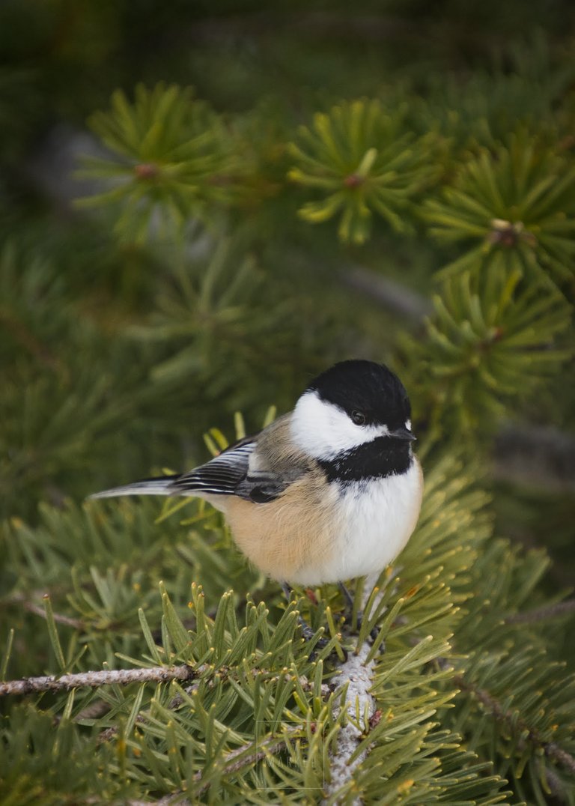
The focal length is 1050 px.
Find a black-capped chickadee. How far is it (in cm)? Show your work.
Position in the image: (317, 481)
Opposite edges: (93, 496), (414, 437)
Apparent size = √((414 - 93)² + (496 - 437)²) = 326 px
Actual size ≈ 10.5 cm
Distance = focal length · actual size / apparent size = 1050 · 10.5 / 326 = 33.8 cm
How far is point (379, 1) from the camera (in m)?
0.453
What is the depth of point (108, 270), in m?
0.453
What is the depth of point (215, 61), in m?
0.464
